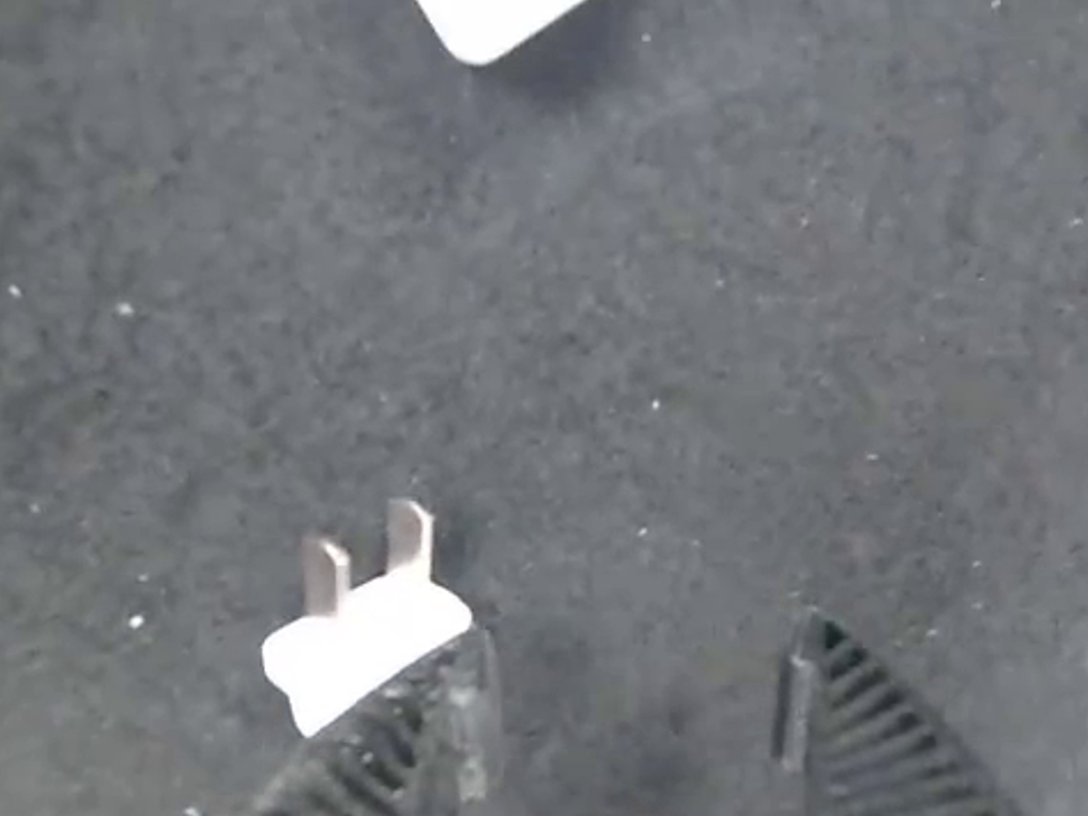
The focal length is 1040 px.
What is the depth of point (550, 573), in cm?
14.1
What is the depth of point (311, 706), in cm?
13.4
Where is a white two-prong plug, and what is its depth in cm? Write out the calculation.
Location: (357, 635)
Edge pixels: (265, 666), (432, 555)
Apparent size = √((432 - 265)² + (666 - 555)²) = 201 px
Real size ≈ 2.5 cm
Distance = focal length · real size / apparent size = 1040 · 2.5 / 201 = 12.9 cm
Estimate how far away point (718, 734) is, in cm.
15.5
